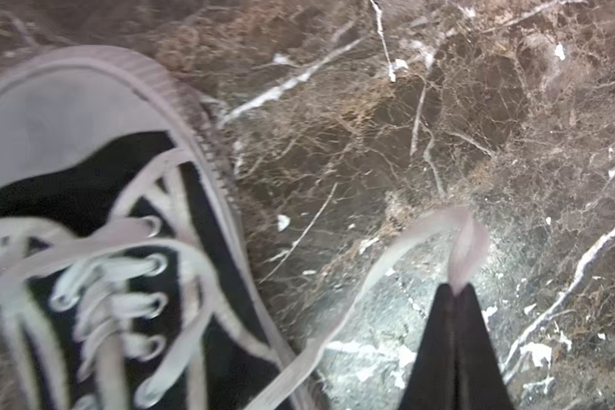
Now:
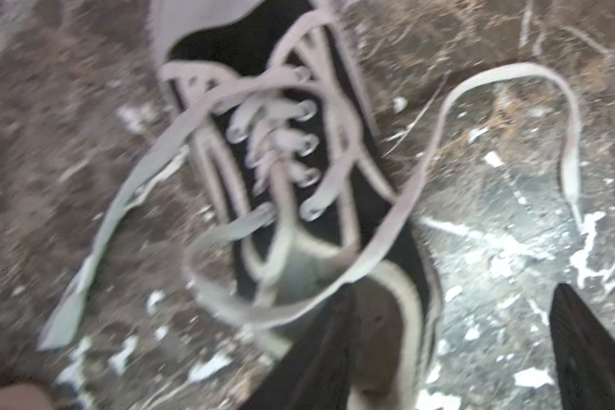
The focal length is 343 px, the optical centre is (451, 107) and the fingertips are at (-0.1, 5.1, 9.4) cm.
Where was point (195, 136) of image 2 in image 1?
[4, 309]
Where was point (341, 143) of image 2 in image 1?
[197, 298]
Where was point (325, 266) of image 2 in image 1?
out of view
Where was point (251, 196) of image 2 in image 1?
[73, 381]
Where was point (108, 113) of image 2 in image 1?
out of view
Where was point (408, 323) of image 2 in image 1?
out of view
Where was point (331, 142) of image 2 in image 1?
[185, 297]
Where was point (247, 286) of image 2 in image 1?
out of view
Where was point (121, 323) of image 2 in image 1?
out of view
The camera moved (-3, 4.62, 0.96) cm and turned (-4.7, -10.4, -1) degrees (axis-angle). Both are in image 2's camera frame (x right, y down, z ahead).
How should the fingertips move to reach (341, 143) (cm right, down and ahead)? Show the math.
In image 1: (197, 298)
Lens distortion: small, but non-square pixels can throw off triangulation
Depth ≈ 15.9 cm
Right of the camera = (x − centre x) × depth ÷ focal length = (341 − 451) × 15.9 ÷ 343 = -5.1 cm
Down from the camera = (y − centre y) × depth ÷ focal length = (143 − 107) × 15.9 ÷ 343 = 1.7 cm
From the fingertips = (right, down, depth) − fingertips = (-5.1, 1.7, 15.9) − (-0.1, 5.1, 9.4) = (-5.0, -3.4, 6.5) cm
Is that point where the fingertips would close? no
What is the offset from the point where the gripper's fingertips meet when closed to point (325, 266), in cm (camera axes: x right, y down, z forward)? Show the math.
In image 1: out of view, so can't triangulate
Depth ≈ 14.2 cm
Right of the camera ≈ -5.2 cm
Down from the camera ≈ 6.1 cm
From the fingertips = (right, down, depth) − fingertips = (-5.2, 6.1, 14.2) − (-0.1, 5.1, 9.4) = (-5.1, 1.0, 4.8) cm
Is that point where the fingertips would close? no
